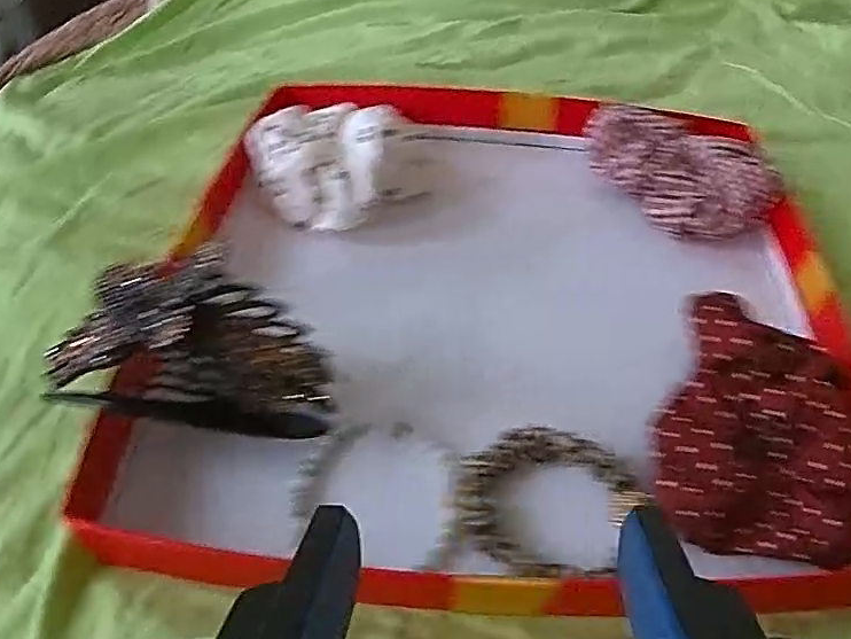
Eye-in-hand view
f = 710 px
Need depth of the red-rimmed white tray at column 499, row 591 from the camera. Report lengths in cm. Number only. 18.5
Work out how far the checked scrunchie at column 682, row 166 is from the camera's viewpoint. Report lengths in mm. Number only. 315
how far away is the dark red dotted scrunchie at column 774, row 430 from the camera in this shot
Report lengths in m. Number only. 0.212
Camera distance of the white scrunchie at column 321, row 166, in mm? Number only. 288
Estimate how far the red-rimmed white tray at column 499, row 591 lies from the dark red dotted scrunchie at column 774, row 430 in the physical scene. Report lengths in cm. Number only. 10.0
